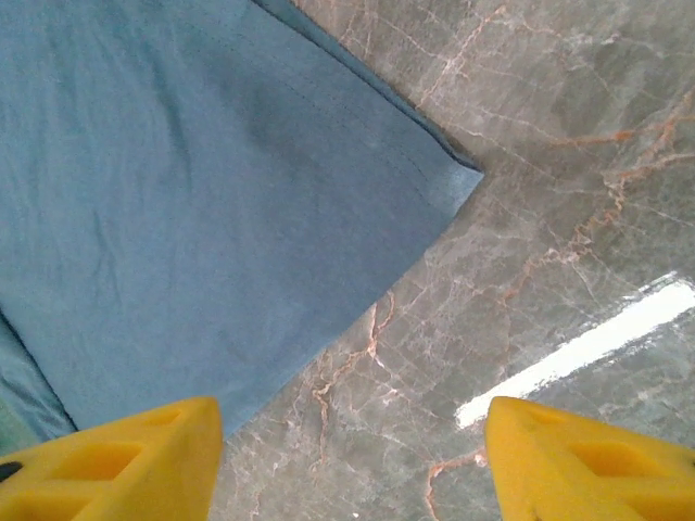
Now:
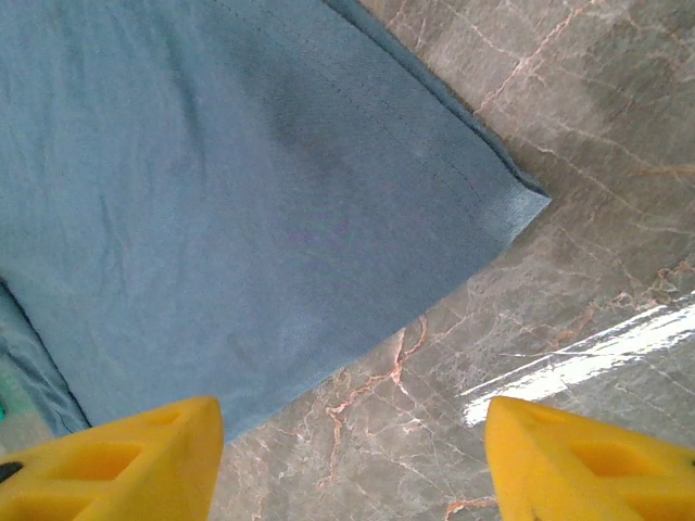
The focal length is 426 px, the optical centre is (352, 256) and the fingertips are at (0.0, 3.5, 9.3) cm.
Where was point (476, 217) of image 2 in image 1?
[425, 195]
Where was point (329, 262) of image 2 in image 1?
[305, 249]
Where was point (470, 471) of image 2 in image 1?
[445, 433]
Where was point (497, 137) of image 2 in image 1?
[436, 126]
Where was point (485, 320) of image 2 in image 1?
[443, 288]
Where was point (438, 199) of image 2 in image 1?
[392, 183]
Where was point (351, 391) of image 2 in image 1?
[334, 371]
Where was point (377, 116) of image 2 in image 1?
[336, 116]
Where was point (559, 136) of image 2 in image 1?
[485, 121]
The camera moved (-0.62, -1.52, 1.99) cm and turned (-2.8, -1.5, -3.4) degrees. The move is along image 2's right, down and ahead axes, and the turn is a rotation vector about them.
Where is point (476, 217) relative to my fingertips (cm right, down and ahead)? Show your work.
Same point in image 1: (425, 195)
Lens distortion: small
Without the rotation = (425, 195) rotated by (2.8, 1.5, 3.4) degrees = (441, 178)
Shift in y = 178 - 217 = -39 px
Pixels from centre = 178 - 256 = -78 px
Depth = (focal length * move down - pixels from centre * move ahead) / shift = (426 * (-1.52) - (-78) * 1.99) / (-39) = (-647.52 - (-155.22)) / (-39) = -492.3 / (-39) = 12.6 cm
Right of the camera = (x - centre x) * depth / focal length = (476 - 352) * 12.6 / 426 = 3.7 cm
Down from the camera = (y - centre y) * depth / focal length = (217 - 256) * 12.6 / 426 = -1.2 cm
Offset = (right, down, depth) - fingertips = (3.7, -1.2, 12.6) - (0.0, 3.5, 9.3) = (3.7, -4.7, 3.3) cm
Between the fingers? no
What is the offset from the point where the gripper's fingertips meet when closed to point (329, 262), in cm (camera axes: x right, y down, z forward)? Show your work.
Same point in image 1: (305, 249)
Lens distortion: small
Without the rotation = (305, 249) rotated by (2.8, 1.5, 3.4) degrees = (317, 226)
Shift in y = 226 - 262 = -36 px
Pixels from centre = 226 - 256 = -30 px
Depth = (focal length * move down - pixels from centre * move ahead) / shift = (426 * (-1.52) - (-30) * 1.99) / (-36) = (-647.52 - (-59.7)) / (-36) = -587.82 / (-36) = 16.3 cm
Right of the camera = (x - centre x) * depth / focal length = (329 - 352) * 16.3 / 426 = -0.9 cm
Down from the camera = (y - centre y) * depth / focal length = (262 - 256) * 16.3 / 426 = 0.2 cm
Offset = (right, down, depth) - fingertips = (-0.9, 0.2, 16.3) - (0.0, 3.5, 9.3) = (-0.9, -3.3, 7.0) cm
Between the fingers? no
